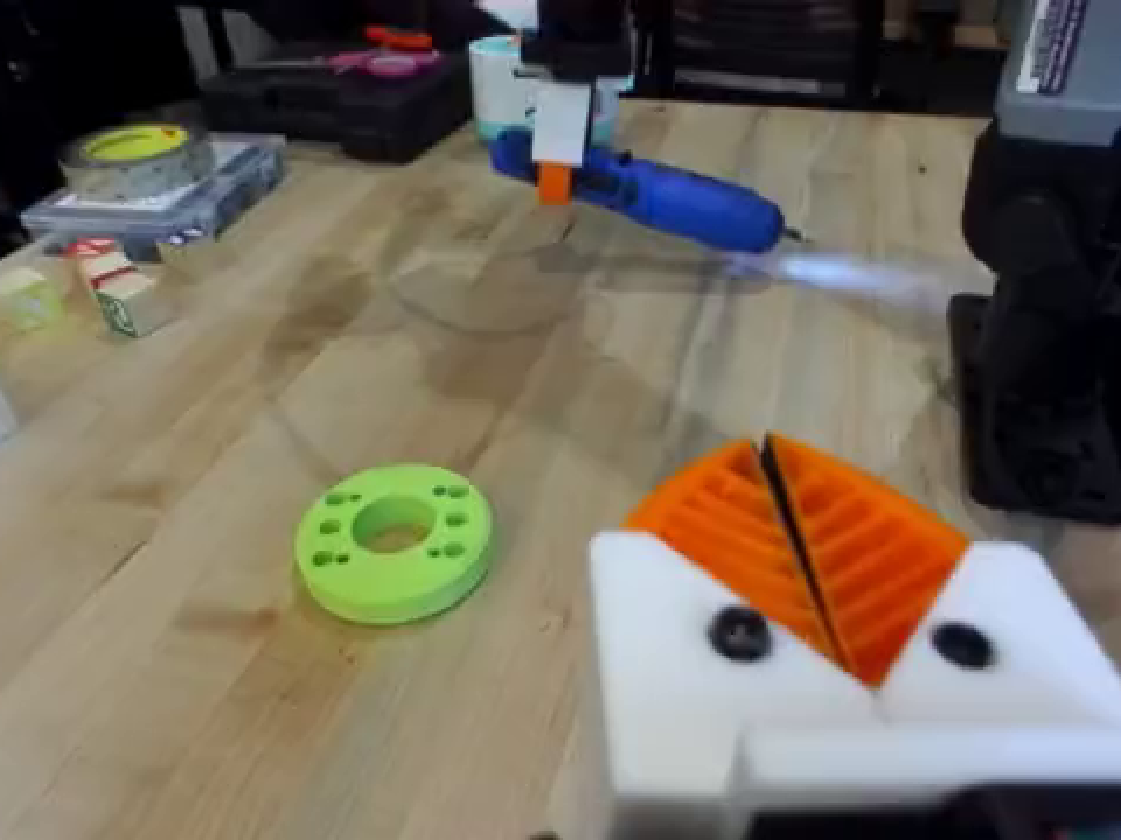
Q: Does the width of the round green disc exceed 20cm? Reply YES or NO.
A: NO
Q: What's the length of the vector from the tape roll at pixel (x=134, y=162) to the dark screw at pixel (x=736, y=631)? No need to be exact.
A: 68cm
